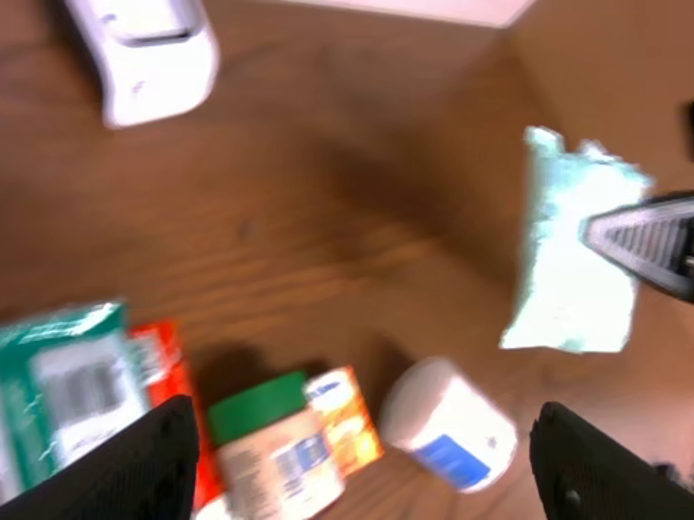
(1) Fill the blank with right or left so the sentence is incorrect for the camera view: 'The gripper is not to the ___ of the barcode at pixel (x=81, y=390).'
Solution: right
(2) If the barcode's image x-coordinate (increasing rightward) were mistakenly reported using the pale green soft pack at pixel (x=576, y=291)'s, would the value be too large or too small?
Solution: too large
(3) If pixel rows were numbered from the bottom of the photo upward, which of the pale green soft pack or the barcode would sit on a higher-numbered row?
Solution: the pale green soft pack
